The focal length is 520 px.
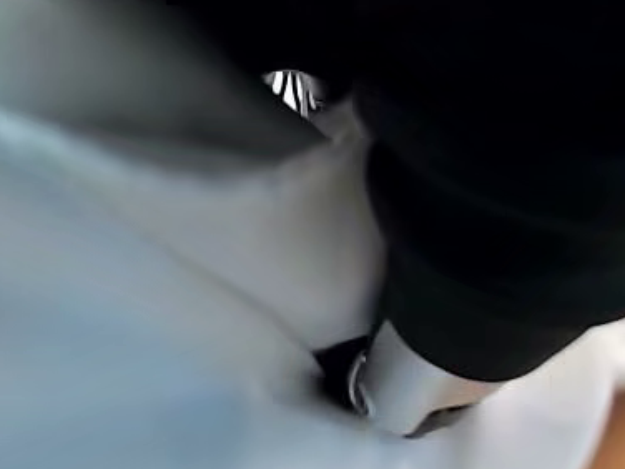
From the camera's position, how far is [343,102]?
110 millimetres

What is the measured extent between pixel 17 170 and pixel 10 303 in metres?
0.03

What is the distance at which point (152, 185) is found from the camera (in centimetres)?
9.9

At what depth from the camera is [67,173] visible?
0.10 m

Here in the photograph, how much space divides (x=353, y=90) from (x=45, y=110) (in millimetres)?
55

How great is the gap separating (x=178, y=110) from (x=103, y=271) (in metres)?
0.04

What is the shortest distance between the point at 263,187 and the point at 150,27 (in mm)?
34

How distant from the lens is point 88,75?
0.10 m

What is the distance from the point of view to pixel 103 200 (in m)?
0.10

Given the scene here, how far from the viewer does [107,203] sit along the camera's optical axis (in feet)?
0.33

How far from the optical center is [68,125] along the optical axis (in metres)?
0.10

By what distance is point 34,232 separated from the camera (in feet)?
0.33

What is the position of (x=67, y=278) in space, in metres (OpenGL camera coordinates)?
(-0.051, -0.009, -0.106)

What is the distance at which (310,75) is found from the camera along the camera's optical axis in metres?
0.11

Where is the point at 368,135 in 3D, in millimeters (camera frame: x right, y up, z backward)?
(10, 18, -105)

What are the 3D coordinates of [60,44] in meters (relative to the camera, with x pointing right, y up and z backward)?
(-0.043, 0.032, -0.093)

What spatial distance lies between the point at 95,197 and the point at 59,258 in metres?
0.02
